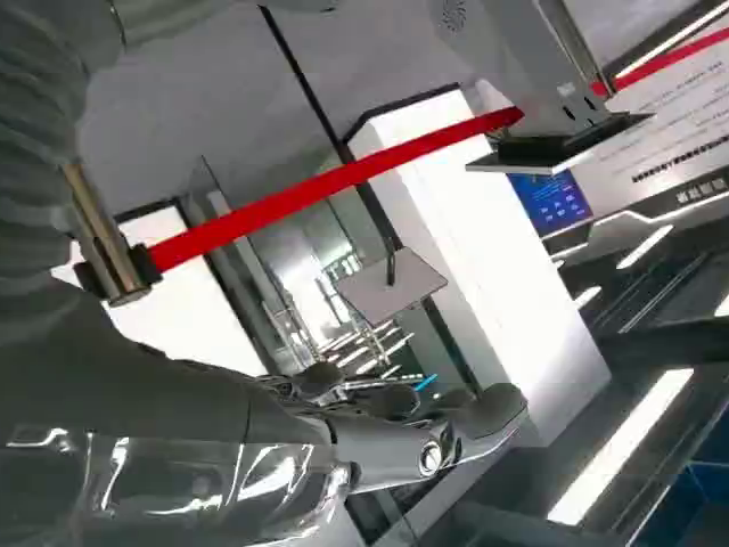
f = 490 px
### Would you say pixel (719, 494) or pixel (419, 62) is farther from the camera?
pixel (419, 62)

### I need the actual distance from pixel (396, 84) to pixel (719, 494), not the on-screen one. (Unit: meters)
2.92 m

### closer to camera: pixel (489, 260) or pixel (207, 107)?
pixel (207, 107)

### depth of pixel (396, 84)
(Unit: meters)
3.33 m

### Is pixel (656, 152) in front of pixel (480, 315), as seen from the camera? Return a boolean.
false

